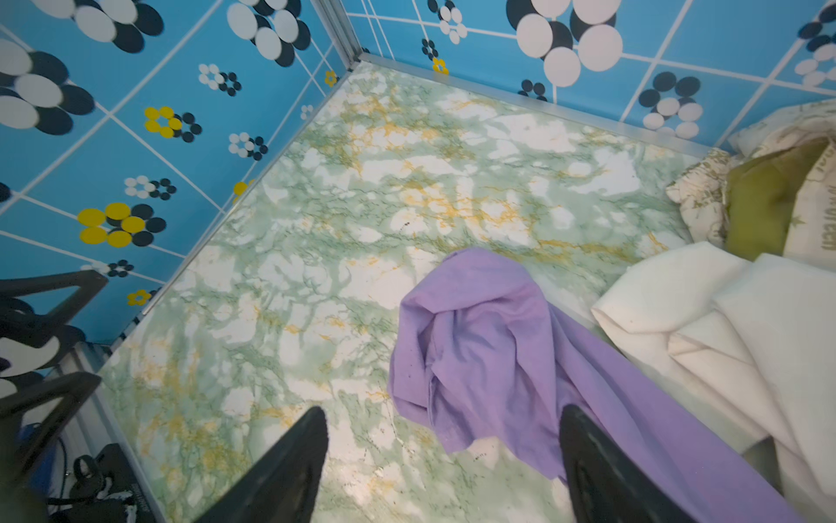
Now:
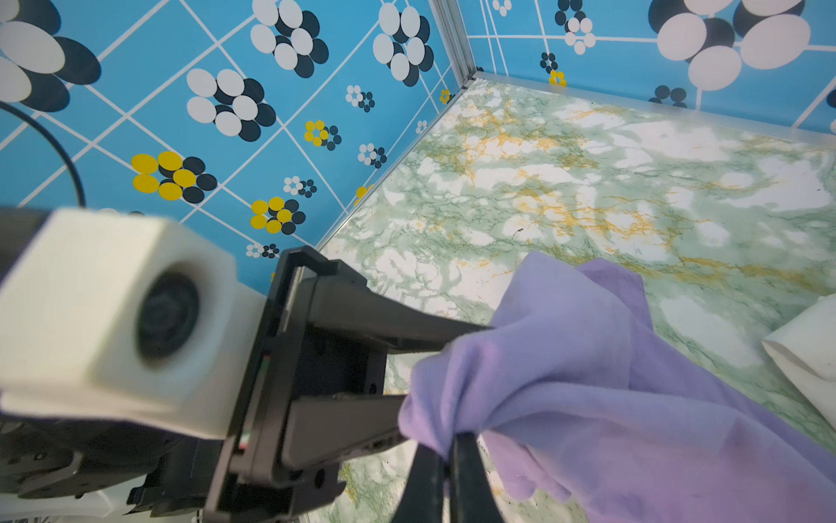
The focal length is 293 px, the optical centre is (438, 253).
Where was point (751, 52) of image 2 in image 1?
[586, 55]
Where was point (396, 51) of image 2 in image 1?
[261, 25]
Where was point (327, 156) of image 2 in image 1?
[184, 149]
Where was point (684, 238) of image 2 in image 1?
[542, 223]
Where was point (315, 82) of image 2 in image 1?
[150, 58]
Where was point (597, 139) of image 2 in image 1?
[474, 130]
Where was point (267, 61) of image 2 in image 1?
[65, 29]
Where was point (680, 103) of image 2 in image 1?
[541, 97]
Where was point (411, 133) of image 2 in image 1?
[295, 119]
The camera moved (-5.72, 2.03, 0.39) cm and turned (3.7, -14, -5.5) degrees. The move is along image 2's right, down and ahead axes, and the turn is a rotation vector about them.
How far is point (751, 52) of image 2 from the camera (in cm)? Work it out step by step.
Match in image 1: (586, 55)
Lens distortion: small, but non-square pixels can throw off triangulation
Depth by eye ≈ 34.6 cm
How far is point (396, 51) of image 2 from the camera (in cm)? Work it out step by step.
Match in image 1: (261, 25)
Lens distortion: small, but non-square pixels can throw off triangulation
Depth by eye ≈ 60.9 cm
